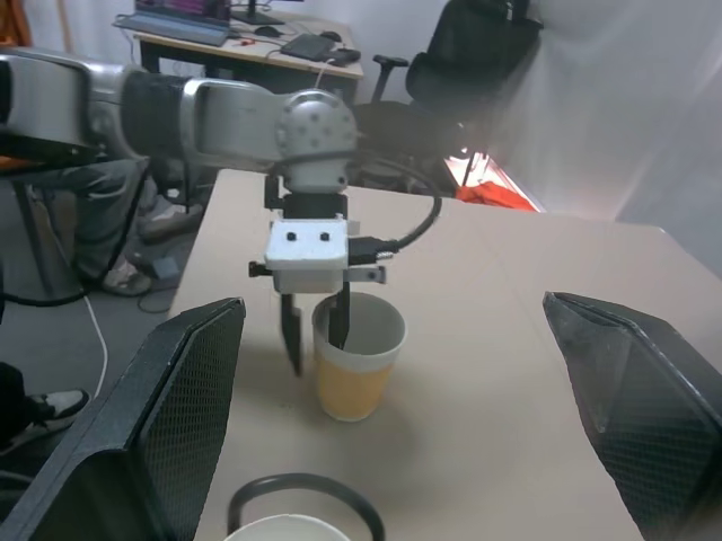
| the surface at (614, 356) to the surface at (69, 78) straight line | 346 mm. |
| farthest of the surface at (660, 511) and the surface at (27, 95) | The surface at (27, 95). |
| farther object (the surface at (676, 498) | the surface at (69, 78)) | The surface at (69, 78). |
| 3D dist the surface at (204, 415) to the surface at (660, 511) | 74 mm. |
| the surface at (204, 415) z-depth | 76 mm. |
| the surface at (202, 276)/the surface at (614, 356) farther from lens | The surface at (202, 276). |
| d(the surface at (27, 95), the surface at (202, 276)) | 229 mm. |
